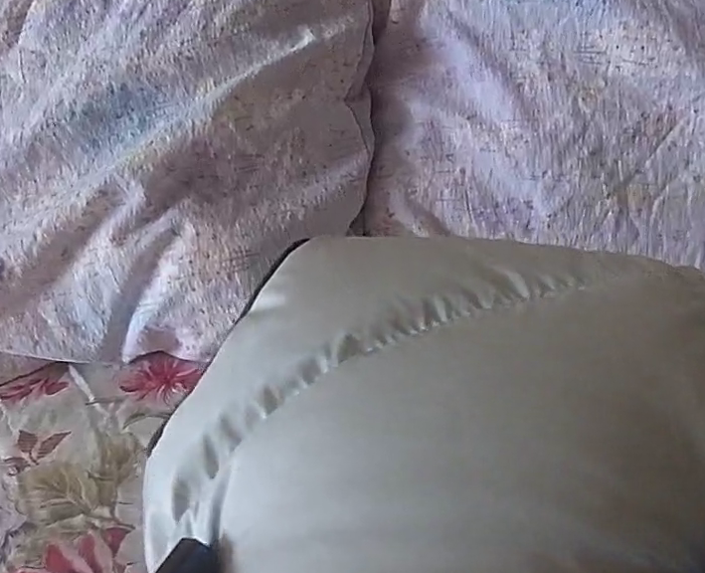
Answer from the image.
Distance of the spot at pixel (85, 421) from the lens (cm)? Round it. Format: JSON -> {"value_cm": 31}
For the log: distance between the spot at pixel (26, 547) and the spot at pixel (85, 421) (cm)? Round it. Format: JSON -> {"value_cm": 8}
From the camera, how far is the spot at pixel (368, 398) (cm)? Round it. Format: JSON -> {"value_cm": 11}
